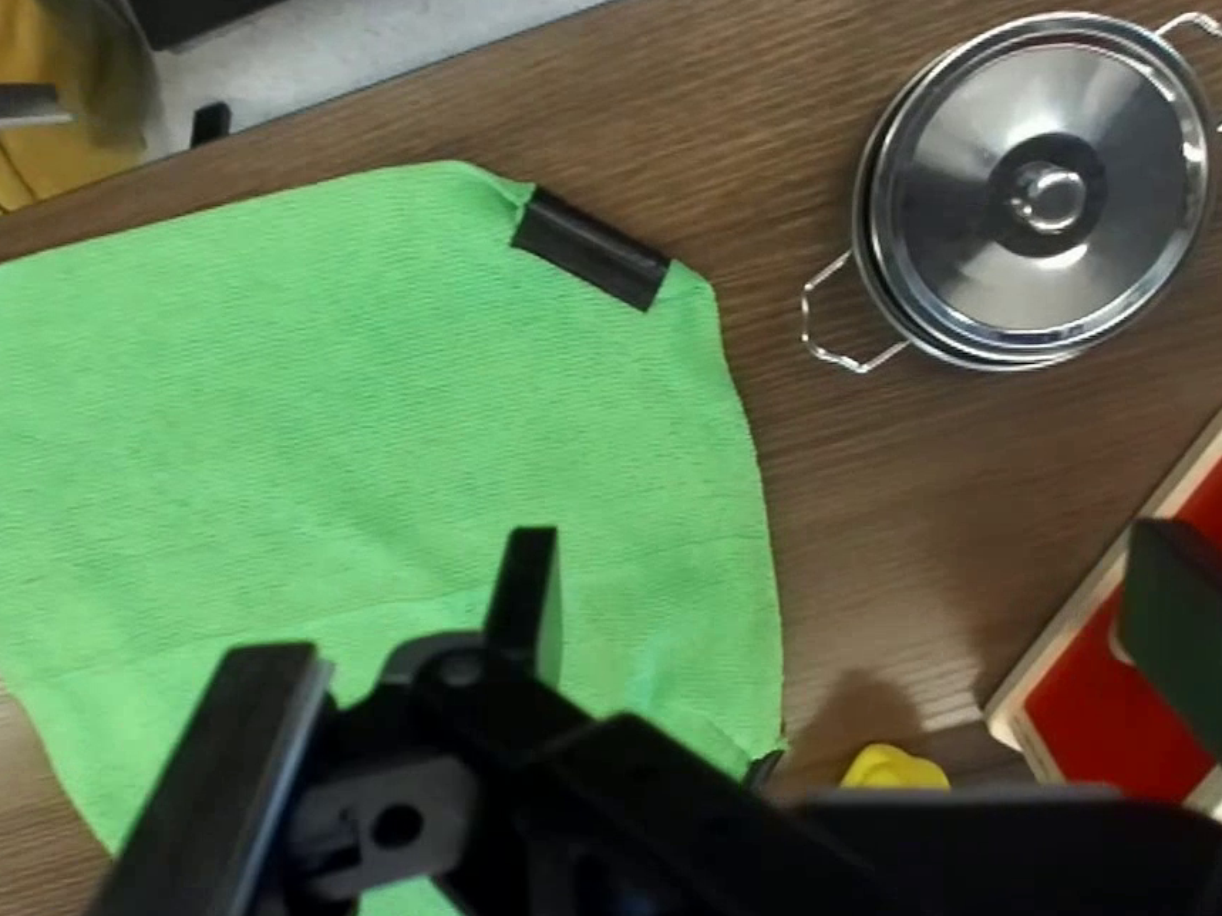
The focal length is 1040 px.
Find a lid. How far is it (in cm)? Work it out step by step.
Pixel: (970, 243)
Edges: (935, 64), (1143, 305)
Apparent size = sqrt((1143 - 935)**2 + (305 - 64)**2) = 318 px
Physical size ~ 9.7 cm
Depth = focal length * physical size / apparent size = 1040 * 9.7 / 318 = 31.7 cm
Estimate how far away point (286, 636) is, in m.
0.396
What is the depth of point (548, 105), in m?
0.331
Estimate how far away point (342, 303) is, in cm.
34.7
